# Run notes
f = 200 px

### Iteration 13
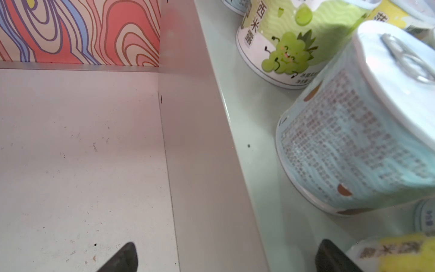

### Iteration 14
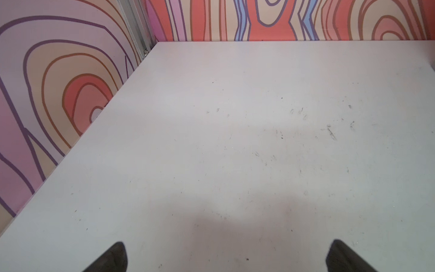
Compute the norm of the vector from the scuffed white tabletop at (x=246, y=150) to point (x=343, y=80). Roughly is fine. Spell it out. one hundred seventy-four millimetres
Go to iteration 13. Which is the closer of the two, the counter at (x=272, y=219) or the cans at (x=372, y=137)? the cans
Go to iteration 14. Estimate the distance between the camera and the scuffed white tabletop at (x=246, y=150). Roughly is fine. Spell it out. two hundred twenty-three millimetres
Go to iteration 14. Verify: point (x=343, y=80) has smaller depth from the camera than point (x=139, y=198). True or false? false
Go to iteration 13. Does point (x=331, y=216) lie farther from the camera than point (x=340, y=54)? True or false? true
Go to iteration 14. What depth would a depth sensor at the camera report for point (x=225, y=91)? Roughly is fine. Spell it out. two hundred ninety-six millimetres
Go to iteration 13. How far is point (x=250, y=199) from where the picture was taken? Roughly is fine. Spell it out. one hundred two millimetres
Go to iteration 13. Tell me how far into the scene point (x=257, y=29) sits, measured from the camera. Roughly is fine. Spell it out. one hundred thirty-six millimetres
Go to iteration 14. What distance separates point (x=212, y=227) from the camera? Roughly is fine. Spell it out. one hundred seventy-five millimetres
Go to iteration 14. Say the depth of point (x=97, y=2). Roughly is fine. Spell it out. three hundred fifty-nine millimetres
